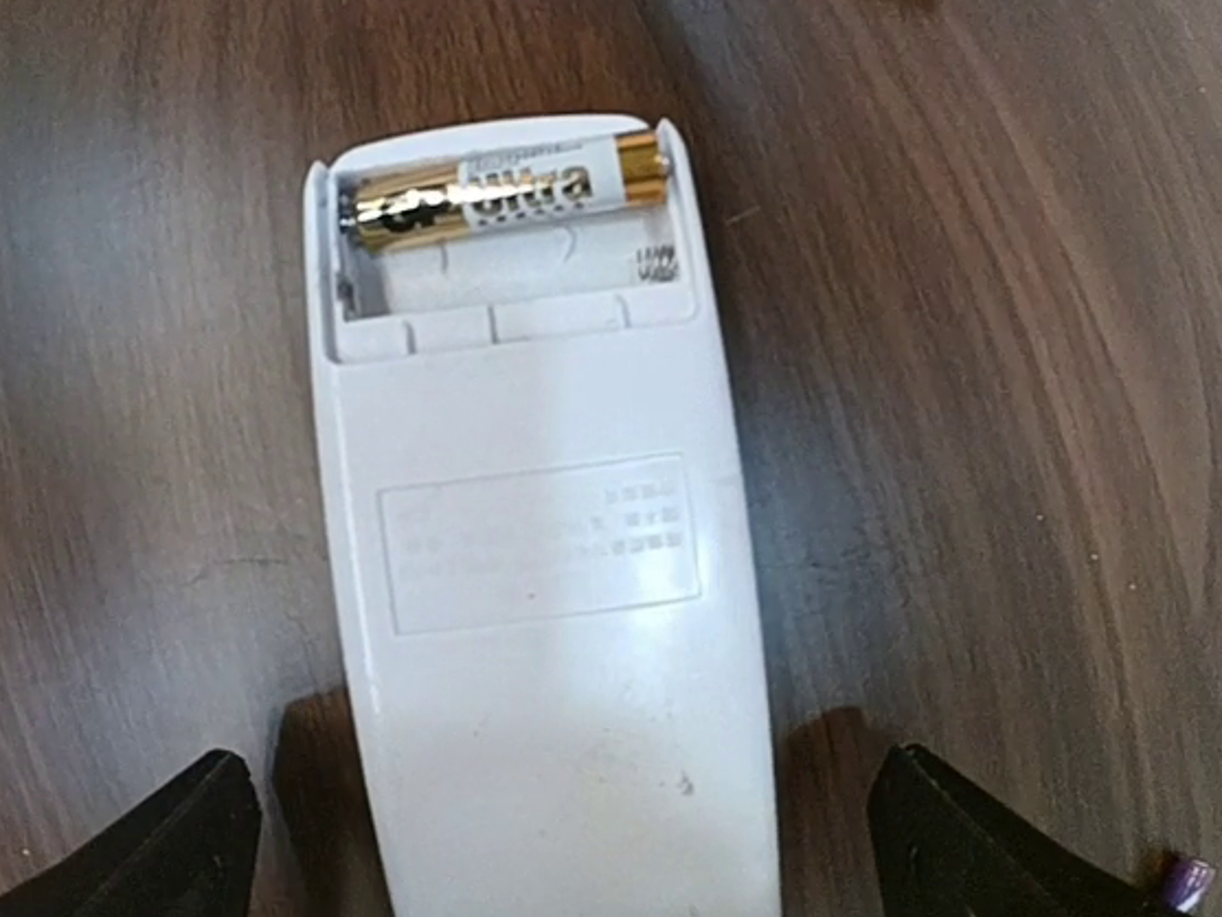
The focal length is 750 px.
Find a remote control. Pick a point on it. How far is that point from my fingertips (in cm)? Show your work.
Where the fingertips would meet: at (566, 806), depth ≈ 9.2 cm
Remote control: at (534, 591), depth ≈ 8.8 cm
Forward = object depth - fingertip depth = 8.8 - 9.2 = -0.4 cm
Right of the fingertips ≈ -0.4 cm
Down from the fingertips ≈ -3.2 cm
Total distance = √(forward² + right² + down²) = √((-0.4)² + (-0.4)² + (-3.2)²) = 3.2 cm
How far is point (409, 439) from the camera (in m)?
0.09
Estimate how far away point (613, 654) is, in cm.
8.7
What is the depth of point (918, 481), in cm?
10.9
